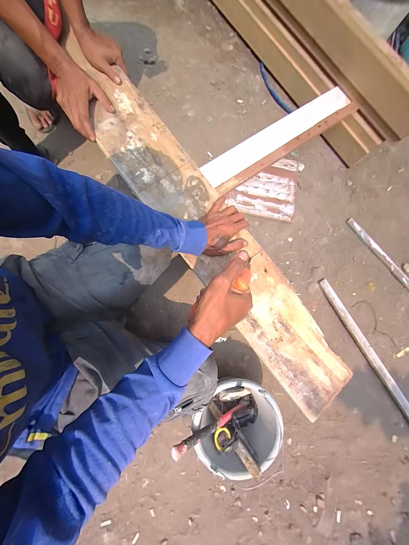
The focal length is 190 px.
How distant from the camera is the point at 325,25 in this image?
62.1 centimetres

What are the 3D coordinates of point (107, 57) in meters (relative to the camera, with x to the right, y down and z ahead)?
(-0.243, -0.540, 0.484)

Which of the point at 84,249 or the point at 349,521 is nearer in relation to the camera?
the point at 84,249

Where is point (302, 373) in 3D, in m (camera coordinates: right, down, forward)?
(0.228, 0.235, 0.449)

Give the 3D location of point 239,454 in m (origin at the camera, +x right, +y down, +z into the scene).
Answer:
(0.100, 0.528, 0.557)

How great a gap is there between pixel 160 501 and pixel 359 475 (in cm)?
68.1

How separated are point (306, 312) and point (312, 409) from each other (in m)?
0.215

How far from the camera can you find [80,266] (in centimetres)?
45.9

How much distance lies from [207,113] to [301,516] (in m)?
1.511

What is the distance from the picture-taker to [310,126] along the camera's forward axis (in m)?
0.691

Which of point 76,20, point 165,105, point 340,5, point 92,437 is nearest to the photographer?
point 92,437

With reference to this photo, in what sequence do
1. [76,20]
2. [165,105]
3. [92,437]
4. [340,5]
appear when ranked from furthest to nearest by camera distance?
[165,105] → [340,5] → [76,20] → [92,437]

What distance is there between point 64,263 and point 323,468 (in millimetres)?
1034

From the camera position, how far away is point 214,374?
20.04 inches

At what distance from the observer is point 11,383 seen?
223 mm

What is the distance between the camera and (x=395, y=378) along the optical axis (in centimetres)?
72.5

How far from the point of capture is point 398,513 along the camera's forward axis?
25.30 inches

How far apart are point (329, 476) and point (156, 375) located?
85.2 centimetres

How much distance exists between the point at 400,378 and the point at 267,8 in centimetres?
144.6

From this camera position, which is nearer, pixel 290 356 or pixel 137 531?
pixel 290 356

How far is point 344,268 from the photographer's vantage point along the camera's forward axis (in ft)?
2.535

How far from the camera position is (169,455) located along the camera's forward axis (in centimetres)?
66.0

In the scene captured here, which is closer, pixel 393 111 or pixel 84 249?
pixel 84 249
